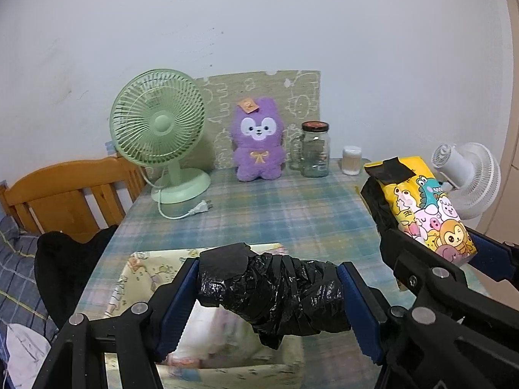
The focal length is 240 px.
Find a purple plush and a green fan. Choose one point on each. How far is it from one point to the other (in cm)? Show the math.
Purple plush: pixel (259, 153), depth ~ 58.9 cm
Green fan: pixel (157, 114), depth ~ 41.0 cm
Gap across the image ~ 20.6 cm
Depth gap = 58.9 - 41.0 = 17.9 cm
Distance = sqrt(gap across the image**2 + depth gap**2) = sqrt(20.6**2 + 17.9**2) = 27.3 cm
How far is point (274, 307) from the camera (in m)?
0.113
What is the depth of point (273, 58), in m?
0.557
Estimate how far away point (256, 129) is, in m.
0.581
